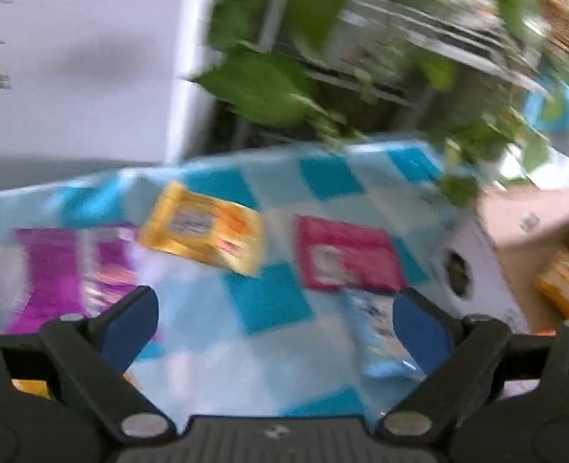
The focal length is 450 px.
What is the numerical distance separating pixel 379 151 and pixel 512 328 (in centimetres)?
25.7

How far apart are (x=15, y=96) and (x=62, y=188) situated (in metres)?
0.093

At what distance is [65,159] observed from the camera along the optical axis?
1.238ft

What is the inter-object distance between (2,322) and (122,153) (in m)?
0.182

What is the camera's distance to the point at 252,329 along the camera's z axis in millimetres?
302

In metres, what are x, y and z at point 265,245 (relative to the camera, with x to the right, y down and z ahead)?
(-0.015, 0.011, 0.352)

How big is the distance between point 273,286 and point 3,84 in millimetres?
283

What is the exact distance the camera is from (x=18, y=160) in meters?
0.382

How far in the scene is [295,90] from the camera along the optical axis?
25.6 cm

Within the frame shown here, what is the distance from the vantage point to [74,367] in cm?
7.5

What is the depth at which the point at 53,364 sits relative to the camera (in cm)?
8.1

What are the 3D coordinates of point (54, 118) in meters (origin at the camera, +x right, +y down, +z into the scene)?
(-0.199, -0.094, 0.339)

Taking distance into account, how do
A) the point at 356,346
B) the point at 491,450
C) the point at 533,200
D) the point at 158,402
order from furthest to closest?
the point at 533,200
the point at 356,346
the point at 158,402
the point at 491,450

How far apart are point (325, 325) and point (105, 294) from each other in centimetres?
15.4

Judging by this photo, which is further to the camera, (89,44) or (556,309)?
(556,309)

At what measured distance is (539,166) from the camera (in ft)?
1.608

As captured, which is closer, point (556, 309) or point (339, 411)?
point (339, 411)

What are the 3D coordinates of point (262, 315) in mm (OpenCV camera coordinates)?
(-15, 59, 311)

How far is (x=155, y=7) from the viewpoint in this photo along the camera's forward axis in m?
0.261

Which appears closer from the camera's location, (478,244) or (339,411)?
(339,411)

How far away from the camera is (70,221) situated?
1.052ft

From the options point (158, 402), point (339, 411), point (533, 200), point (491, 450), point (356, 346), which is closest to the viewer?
point (491, 450)

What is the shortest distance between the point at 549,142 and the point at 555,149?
0.057 feet
